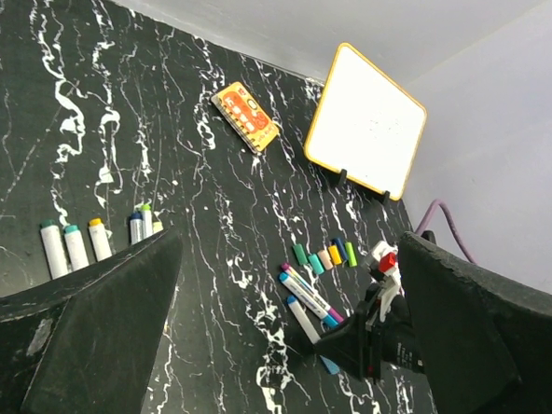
Question: Please find the distance between the white marker barrel near (98, 234) and the gripper's fingertips. In mm, please. Leave out the unit.
Answer: 264

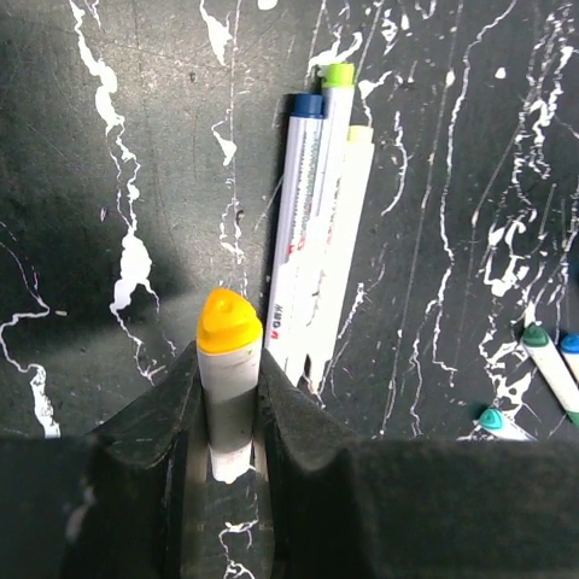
Question: Please find the distance between the yellow cap near (228, 322) and the gripper's fingertips. In mm, please. Leave out the unit.
Answer: 43

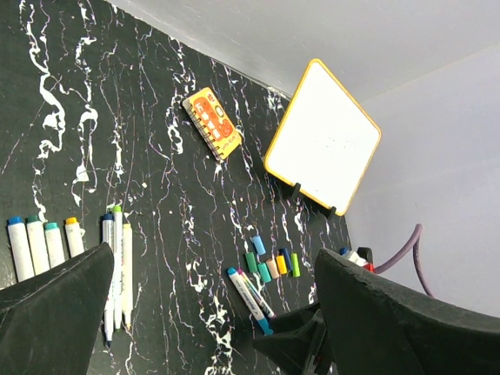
Question: Please find the distance between the blue cap near (263, 322) and the gripper's fingertips. In mm, please. Leave out the unit.
Answer: 392

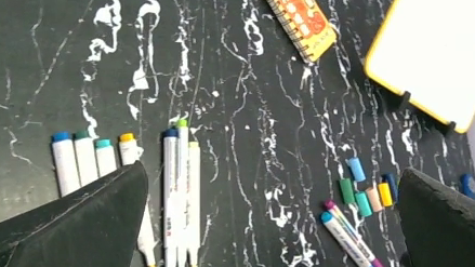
Question: Please find the distance between the thin white pen near (172, 203) and the gripper's fingertips. In mm, please. Leave out the unit.
Answer: 225

